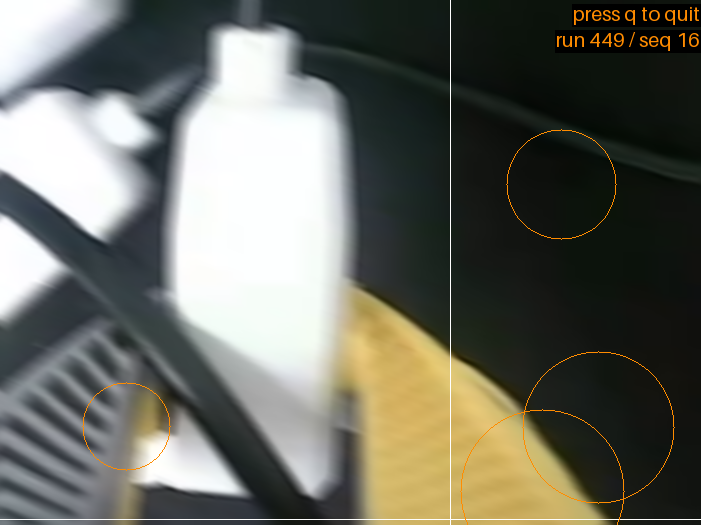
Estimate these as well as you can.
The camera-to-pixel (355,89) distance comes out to 0.176m.
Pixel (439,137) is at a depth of 0.179m.
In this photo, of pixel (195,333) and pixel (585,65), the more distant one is pixel (585,65).
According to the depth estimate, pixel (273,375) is 0.126m from the camera.
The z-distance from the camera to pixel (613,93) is 0.177m.
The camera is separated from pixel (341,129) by 0.130m.
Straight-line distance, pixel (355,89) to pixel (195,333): 0.071m.
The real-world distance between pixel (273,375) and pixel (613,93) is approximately 0.093m.
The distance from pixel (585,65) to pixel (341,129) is 0.067m.
